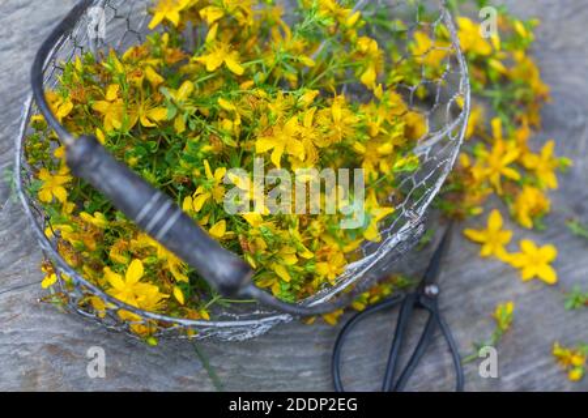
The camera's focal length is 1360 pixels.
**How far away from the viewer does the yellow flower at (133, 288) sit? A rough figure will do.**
It's 29in away.

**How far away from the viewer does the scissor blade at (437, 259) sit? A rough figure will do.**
It's 34in away.

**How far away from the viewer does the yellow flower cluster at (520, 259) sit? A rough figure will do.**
It's 35in away.

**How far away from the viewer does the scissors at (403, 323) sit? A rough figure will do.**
It's 33in away.

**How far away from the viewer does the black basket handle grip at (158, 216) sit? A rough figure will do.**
It's 27in away.

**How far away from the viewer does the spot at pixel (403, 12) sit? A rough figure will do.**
It's 35in away.

